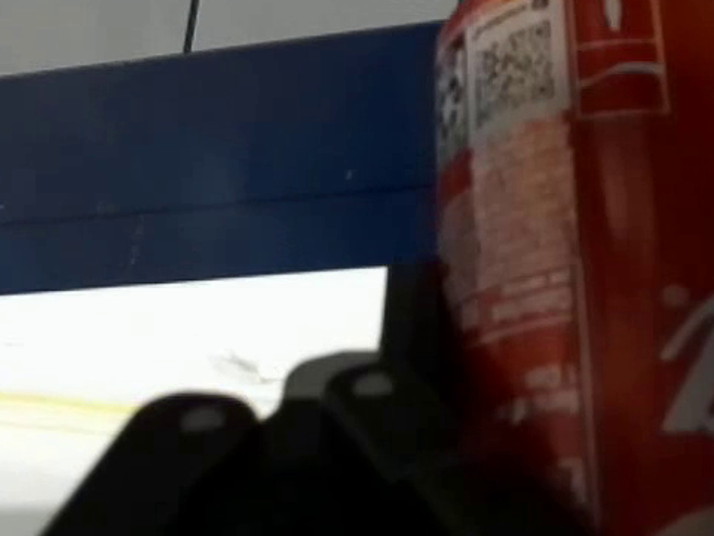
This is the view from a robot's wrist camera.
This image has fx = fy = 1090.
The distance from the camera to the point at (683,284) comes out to 13 centimetres.
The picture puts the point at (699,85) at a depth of 14 centimetres.
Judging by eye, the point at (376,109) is 29 centimetres from the camera.
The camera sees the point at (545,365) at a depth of 13 centimetres.
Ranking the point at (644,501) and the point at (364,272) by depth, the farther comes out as the point at (364,272).
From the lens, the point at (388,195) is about 27 centimetres away.
